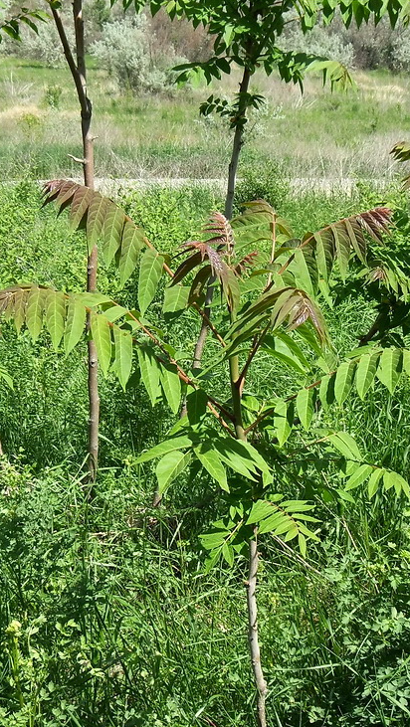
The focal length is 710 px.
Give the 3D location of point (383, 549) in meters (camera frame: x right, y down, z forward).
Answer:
(0.74, 0.77, 2.85)

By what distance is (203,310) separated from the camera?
6.83 feet

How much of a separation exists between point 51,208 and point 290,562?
21.9 feet

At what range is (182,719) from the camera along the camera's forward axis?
201cm

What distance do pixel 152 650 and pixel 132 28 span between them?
3347cm

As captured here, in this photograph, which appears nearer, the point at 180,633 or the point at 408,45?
the point at 180,633

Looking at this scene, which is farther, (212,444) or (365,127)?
(365,127)

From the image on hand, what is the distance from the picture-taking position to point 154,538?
325 centimetres

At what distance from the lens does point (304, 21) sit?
9.94ft

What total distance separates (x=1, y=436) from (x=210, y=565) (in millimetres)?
2582

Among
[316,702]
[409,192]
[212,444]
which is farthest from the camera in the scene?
[409,192]

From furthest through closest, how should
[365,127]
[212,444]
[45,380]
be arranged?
[365,127]
[45,380]
[212,444]

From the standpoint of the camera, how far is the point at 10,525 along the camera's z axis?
2581mm

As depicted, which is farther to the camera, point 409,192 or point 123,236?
point 409,192

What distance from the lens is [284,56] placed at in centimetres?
309

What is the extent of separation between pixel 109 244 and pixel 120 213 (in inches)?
4.3

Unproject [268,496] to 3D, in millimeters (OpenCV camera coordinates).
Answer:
(172, 364, 1902)

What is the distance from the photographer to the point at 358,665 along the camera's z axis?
6.80ft

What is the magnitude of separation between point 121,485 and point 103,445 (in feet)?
2.24

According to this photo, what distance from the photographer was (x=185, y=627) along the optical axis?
2.50 m

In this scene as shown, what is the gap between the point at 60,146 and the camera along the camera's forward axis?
15.9 m

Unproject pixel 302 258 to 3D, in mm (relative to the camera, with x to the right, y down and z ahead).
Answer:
(241, -261, 1756)

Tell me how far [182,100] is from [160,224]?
21050 millimetres
